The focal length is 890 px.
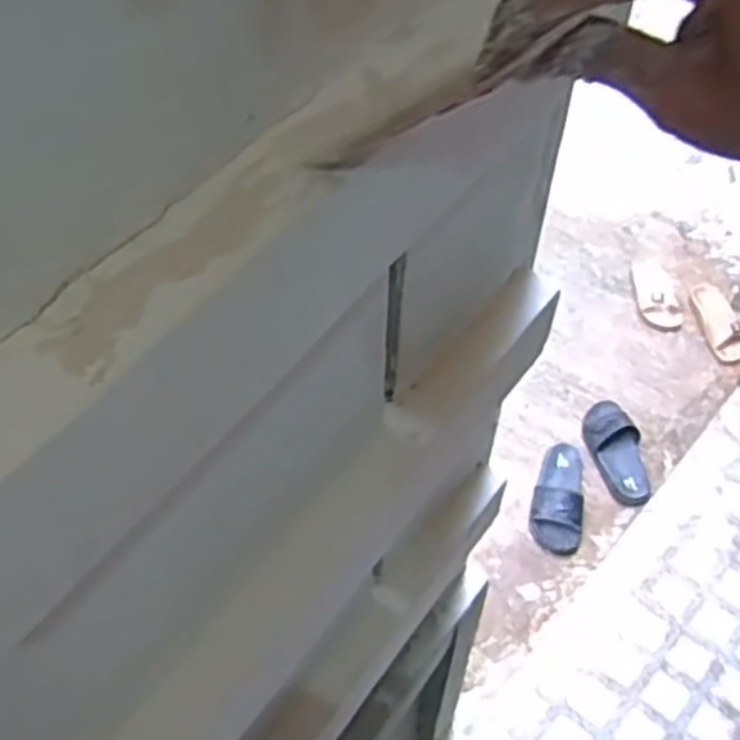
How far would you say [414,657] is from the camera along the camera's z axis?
3.572 ft

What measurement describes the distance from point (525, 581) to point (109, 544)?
153.1 centimetres

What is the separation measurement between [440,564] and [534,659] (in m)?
0.87

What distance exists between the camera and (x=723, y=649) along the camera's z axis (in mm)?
1650

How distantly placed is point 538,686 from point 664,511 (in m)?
0.53

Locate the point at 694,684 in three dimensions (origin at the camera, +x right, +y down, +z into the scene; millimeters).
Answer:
(624, 610, 1621)

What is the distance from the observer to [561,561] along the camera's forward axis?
1.81 metres

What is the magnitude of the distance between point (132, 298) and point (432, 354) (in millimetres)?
371

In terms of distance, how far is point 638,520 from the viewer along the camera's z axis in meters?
1.88

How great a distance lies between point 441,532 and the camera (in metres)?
0.88

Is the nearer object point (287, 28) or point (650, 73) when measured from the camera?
point (650, 73)

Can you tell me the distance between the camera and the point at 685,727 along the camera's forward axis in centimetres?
154.9

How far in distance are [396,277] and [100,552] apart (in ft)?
0.89

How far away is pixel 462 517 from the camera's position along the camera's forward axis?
2.983ft

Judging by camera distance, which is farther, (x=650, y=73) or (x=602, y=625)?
(x=602, y=625)

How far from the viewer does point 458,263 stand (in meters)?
0.61

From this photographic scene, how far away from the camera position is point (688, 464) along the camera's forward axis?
77.01 inches

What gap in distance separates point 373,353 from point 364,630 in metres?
0.36

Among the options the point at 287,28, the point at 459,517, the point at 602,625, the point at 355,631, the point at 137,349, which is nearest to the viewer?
the point at 137,349

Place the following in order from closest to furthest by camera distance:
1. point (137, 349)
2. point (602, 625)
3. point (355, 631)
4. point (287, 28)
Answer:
point (137, 349)
point (287, 28)
point (355, 631)
point (602, 625)

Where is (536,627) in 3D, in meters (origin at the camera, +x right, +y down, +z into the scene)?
(0.327, 0.514, 1.677)

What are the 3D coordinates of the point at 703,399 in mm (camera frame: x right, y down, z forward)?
(770, 84, 2054)

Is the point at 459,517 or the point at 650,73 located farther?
the point at 459,517
